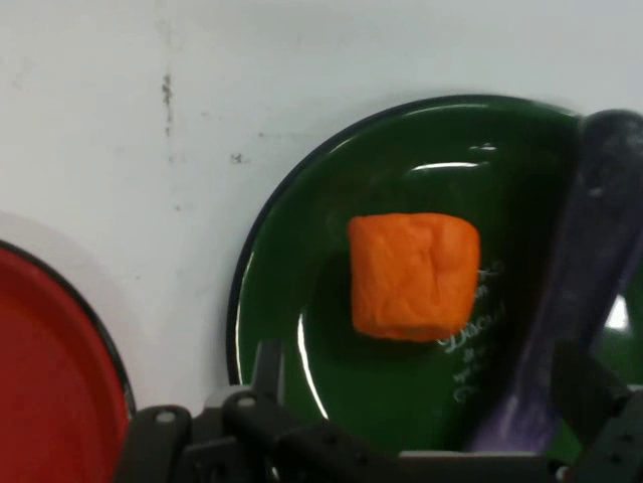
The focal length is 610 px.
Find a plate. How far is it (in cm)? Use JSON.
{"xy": [485, 160], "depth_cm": 29.9}
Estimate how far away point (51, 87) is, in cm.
34.6
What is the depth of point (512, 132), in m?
0.292
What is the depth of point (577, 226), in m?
0.246
